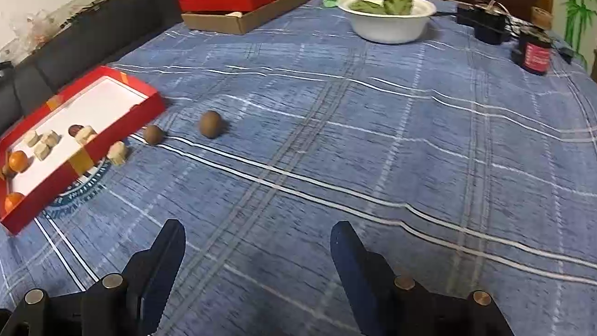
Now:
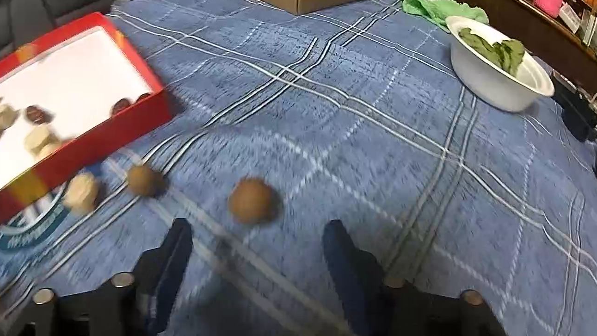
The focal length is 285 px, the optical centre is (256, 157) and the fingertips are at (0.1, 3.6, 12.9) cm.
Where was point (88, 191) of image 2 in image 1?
[121, 149]
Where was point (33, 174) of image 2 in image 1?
[84, 151]
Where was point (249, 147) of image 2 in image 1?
[209, 105]
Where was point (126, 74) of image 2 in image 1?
[133, 96]
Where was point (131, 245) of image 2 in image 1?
[150, 167]
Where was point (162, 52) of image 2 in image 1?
[154, 81]
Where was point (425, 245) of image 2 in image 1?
[321, 123]
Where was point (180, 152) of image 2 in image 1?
[172, 119]
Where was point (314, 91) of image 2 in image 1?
[250, 72]
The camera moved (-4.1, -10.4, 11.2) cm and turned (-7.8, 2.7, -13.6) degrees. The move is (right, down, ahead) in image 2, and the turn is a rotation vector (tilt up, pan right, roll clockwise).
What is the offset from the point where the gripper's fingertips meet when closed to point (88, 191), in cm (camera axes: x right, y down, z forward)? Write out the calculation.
Same point in image 1: (121, 149)
Lens distortion: too large to triangulate
Depth by eye ~ 15.6 cm
Right of the camera ~ -10.6 cm
Down from the camera ~ 2.1 cm
Offset = (right, down, depth) - fingertips = (-10.6, 2.1, 15.6) - (0.1, 3.6, 12.9) = (-10.7, -1.5, 2.7) cm
Between the fingers? no
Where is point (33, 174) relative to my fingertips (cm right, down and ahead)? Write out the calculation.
Same point in image 1: (84, 151)
Lens distortion: too large to triangulate
Depth by eye ~ 15.3 cm
Right of the camera ~ -15.5 cm
Down from the camera ~ 1.2 cm
Offset = (right, down, depth) - fingertips = (-15.5, 1.2, 15.3) - (0.1, 3.6, 12.9) = (-15.6, -2.4, 2.4) cm
Between the fingers? no
